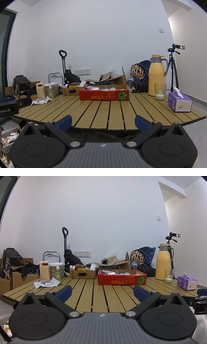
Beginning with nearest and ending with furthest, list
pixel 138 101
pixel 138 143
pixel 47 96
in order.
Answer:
pixel 138 143, pixel 138 101, pixel 47 96

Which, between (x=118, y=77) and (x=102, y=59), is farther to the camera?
(x=102, y=59)

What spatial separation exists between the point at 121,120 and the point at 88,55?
1195mm

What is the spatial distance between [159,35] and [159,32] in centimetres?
7.5

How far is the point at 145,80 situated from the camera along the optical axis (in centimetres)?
109.4

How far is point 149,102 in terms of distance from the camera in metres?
0.52

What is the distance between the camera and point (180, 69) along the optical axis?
1538 mm

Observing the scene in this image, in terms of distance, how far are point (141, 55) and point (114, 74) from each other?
0.50m

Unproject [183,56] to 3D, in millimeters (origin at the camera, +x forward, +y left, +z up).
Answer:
(1460, -1739, 806)

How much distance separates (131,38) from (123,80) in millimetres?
737

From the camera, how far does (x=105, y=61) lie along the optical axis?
1303mm

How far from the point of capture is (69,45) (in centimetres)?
129.2

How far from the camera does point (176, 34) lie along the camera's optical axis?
108.9 cm

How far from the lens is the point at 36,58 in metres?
1.37

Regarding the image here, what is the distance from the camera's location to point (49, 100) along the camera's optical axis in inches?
26.32

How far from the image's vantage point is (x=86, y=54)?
1306 millimetres

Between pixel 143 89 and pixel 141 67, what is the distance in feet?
1.43

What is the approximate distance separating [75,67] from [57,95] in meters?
0.68

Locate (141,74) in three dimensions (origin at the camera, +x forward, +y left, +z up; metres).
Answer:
(1.132, -0.472, 0.245)

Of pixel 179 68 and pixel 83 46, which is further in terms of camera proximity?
pixel 179 68

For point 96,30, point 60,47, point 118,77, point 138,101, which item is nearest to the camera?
point 138,101

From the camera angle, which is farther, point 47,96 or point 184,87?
point 184,87

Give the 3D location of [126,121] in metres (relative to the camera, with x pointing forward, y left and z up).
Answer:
(0.335, -0.082, -0.104)
